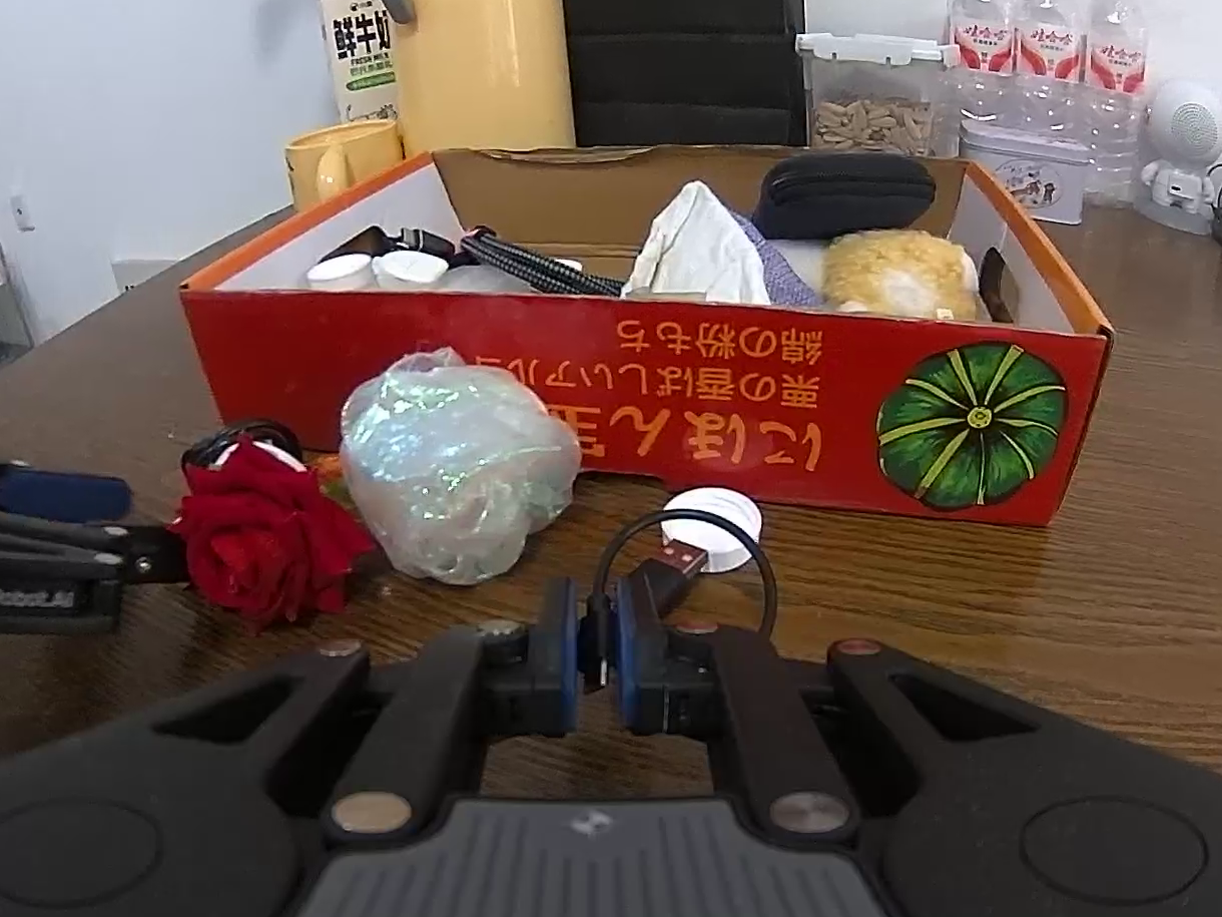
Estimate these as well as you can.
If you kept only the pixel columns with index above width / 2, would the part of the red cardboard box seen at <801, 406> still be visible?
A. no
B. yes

B

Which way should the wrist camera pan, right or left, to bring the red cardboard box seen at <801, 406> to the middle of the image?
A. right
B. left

A

